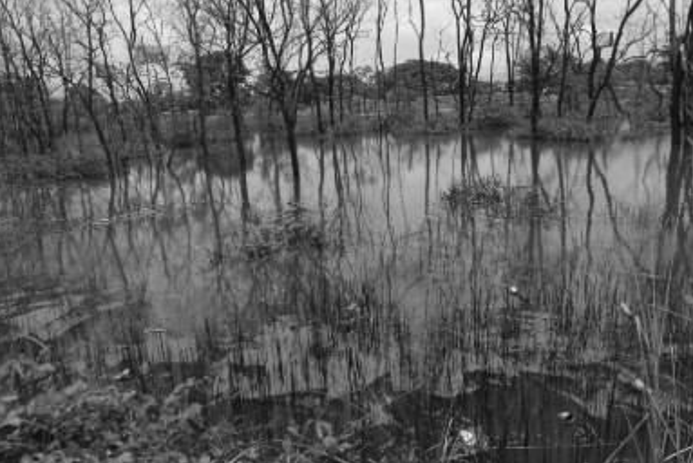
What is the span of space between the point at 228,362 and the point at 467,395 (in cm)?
204

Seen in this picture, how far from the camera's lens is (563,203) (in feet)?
30.6

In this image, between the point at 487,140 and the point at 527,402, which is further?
the point at 487,140

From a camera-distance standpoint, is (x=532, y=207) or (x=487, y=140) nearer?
(x=532, y=207)

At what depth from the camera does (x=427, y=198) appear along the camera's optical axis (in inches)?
445

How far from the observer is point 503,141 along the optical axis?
21.3 m

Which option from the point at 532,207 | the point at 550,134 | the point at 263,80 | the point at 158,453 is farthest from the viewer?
the point at 263,80

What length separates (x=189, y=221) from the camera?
1117 cm

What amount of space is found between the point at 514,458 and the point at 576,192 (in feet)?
28.7

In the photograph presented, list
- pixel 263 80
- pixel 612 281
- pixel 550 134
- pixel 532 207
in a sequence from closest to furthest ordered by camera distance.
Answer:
pixel 612 281
pixel 532 207
pixel 550 134
pixel 263 80

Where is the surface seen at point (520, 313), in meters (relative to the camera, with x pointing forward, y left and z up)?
(4.92, -1.68, -0.79)

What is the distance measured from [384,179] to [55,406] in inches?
494

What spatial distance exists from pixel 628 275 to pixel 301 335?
141 inches

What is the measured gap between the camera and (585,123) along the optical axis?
19.6 meters

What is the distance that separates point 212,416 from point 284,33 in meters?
12.2

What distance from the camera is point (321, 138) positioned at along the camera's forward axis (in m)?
27.2

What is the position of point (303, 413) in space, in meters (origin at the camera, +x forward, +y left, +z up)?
(3.81, 0.31, -1.32)

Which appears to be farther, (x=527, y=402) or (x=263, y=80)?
(x=263, y=80)

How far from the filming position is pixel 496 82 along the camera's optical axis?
5907 centimetres

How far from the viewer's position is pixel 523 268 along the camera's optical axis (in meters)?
6.20

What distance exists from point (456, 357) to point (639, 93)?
33.9 metres

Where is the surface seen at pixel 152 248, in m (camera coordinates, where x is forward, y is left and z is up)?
(9.10, 3.40, -0.29)

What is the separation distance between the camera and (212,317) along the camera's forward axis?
5.53 meters
